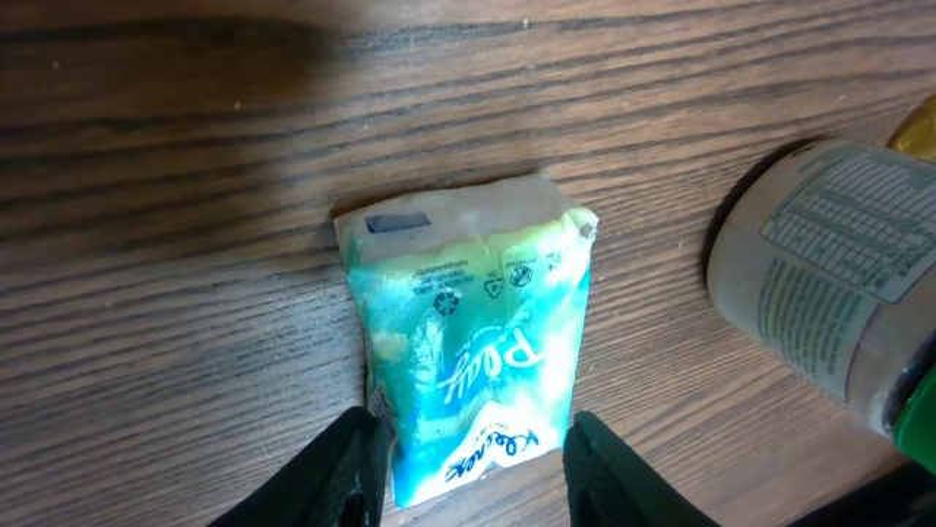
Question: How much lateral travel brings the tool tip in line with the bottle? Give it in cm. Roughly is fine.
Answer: Something like 9 centimetres to the right.

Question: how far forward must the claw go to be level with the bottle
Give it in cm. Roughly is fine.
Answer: Around 3 centimetres to go.

